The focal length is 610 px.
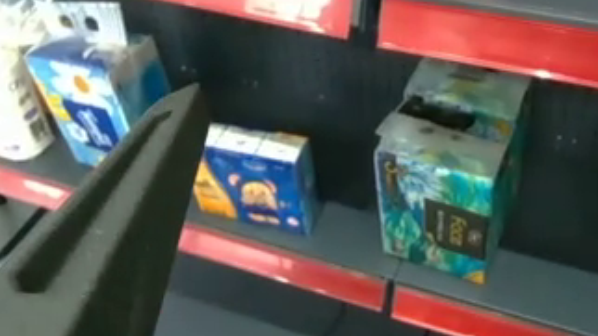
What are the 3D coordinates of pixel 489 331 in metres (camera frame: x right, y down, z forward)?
(0.216, 0.188, 0.678)

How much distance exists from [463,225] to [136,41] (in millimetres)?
461

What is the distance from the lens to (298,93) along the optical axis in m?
0.950

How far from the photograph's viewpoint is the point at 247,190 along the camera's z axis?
745mm

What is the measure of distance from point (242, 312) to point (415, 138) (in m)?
0.577

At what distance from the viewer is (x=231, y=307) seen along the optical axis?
1.085 m

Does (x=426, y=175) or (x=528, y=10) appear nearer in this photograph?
(x=528, y=10)

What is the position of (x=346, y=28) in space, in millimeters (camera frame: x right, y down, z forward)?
(37, -109, 474)

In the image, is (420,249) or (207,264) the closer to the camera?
(420,249)

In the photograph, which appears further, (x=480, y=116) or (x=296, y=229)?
(x=296, y=229)

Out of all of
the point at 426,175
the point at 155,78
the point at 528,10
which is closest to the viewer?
the point at 528,10

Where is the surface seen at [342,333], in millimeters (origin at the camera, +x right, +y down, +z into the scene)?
(74, 277, 1032)

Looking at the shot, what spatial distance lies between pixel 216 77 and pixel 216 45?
5.5 cm

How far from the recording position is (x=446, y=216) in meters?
0.645

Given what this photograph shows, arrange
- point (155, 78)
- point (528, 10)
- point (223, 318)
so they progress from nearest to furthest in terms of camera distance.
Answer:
1. point (528, 10)
2. point (155, 78)
3. point (223, 318)

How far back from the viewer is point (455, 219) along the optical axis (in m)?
0.644

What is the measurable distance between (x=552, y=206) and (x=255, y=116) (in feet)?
1.495

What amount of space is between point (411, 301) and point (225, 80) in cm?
47.6

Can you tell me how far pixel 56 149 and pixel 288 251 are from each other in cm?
38.0

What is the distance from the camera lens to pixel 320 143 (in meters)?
0.883

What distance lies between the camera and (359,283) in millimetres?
735

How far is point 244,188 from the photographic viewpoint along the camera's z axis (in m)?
0.745

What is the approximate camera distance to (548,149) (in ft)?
2.724
